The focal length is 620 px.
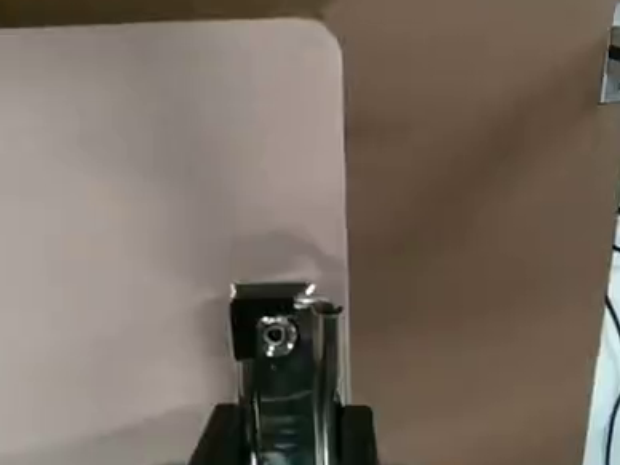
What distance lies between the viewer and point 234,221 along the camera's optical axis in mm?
151

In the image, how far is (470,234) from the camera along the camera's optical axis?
51.5 centimetres

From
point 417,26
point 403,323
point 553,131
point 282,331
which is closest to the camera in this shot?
point 282,331

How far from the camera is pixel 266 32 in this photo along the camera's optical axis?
14.3 cm

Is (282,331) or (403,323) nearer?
(282,331)

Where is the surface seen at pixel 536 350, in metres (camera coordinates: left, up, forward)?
(-0.219, -0.115, 0.593)

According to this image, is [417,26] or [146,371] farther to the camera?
[417,26]

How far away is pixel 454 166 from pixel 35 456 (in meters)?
0.386

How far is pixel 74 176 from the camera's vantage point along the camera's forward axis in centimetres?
14.9

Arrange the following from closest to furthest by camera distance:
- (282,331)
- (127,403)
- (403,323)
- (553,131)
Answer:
(282,331), (127,403), (553,131), (403,323)

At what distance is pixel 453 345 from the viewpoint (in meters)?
0.561

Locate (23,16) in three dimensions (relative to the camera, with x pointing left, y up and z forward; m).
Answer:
(0.168, 0.126, 0.366)

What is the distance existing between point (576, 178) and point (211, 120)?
1.470ft

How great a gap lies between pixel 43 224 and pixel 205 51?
5.7 cm

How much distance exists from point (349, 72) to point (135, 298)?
1.028 ft

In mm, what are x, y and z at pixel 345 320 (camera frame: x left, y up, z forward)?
(-9, -21, 150)

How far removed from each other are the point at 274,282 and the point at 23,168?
0.214 ft

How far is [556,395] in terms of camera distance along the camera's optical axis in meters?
0.627

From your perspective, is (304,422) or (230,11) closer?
(304,422)

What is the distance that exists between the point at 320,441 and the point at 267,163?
0.216 ft

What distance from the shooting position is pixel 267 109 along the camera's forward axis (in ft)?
0.480

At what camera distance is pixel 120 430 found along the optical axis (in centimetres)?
16.0

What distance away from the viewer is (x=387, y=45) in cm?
43.0
